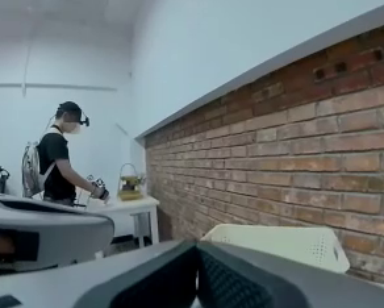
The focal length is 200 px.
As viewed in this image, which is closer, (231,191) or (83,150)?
(231,191)

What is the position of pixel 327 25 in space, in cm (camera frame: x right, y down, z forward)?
(33.7, -32.3, 38.2)

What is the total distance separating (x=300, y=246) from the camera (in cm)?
52.7

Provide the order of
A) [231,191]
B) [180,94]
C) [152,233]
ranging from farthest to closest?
[152,233] > [180,94] > [231,191]

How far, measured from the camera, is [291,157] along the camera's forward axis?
67.6cm

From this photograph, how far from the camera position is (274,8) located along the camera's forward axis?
1.696 ft

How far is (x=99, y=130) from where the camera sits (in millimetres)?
2489

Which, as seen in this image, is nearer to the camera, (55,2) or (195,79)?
(195,79)

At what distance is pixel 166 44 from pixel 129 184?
1375 mm

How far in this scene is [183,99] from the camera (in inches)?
45.33

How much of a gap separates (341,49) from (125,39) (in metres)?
2.958

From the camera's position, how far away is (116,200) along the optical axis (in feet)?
6.086

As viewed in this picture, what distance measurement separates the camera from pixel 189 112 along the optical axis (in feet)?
4.610

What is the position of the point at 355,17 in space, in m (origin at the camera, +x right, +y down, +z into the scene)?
(0.376, -0.314, 0.317)

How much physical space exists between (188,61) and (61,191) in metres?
1.317

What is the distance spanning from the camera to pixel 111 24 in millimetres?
2539

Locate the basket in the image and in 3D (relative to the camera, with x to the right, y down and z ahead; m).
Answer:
[279,241], at (0.272, 0.277, 0.563)

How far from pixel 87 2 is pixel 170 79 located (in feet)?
6.613
